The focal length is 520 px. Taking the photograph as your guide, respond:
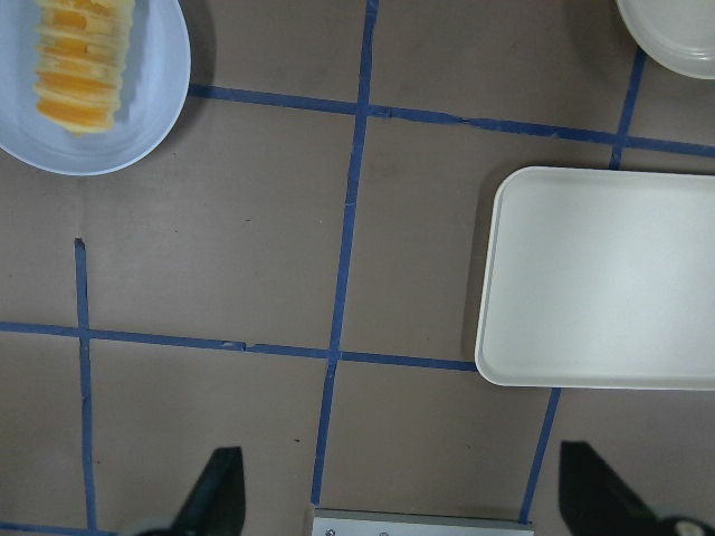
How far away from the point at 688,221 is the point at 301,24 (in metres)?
0.40

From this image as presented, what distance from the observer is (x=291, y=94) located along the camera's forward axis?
45.3 cm

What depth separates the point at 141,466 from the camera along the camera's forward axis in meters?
0.56

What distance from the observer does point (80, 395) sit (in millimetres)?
530

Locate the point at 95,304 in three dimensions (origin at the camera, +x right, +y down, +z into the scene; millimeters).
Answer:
(-256, 35, 503)

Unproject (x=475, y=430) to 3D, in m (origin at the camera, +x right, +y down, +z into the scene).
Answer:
(0.124, 0.175, 0.558)

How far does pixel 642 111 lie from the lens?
0.47 meters

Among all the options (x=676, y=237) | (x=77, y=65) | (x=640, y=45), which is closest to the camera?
(x=77, y=65)

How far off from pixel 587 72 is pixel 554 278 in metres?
0.19

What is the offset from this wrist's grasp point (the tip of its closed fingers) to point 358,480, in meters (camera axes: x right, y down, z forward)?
(-0.014, 0.177, 0.412)

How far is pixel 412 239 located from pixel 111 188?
0.923 feet

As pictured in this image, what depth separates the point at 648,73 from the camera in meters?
0.46

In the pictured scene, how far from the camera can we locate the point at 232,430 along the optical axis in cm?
54.9

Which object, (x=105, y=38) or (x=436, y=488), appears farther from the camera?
(x=436, y=488)

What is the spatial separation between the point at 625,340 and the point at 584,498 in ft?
1.49

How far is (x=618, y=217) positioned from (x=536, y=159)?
9.9cm

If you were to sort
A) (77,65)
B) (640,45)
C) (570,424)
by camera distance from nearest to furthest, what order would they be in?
1. (77,65)
2. (640,45)
3. (570,424)

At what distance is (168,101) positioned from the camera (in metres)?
0.44

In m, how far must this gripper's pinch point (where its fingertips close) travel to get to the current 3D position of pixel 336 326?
0.36

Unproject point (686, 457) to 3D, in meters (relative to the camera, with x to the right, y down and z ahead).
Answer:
(0.366, 0.212, 0.578)

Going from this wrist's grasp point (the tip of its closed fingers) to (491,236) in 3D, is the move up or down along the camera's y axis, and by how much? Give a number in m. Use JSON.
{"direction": "up", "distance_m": 0.088}

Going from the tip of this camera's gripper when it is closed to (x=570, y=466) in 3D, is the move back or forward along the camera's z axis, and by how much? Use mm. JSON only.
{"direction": "back", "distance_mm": 22}

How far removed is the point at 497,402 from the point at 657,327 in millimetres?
178

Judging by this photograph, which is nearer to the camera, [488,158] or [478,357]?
[488,158]

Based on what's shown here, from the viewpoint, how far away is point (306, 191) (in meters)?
0.48

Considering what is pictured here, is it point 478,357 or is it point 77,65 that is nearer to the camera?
point 77,65

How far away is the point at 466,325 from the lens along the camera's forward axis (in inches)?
20.55
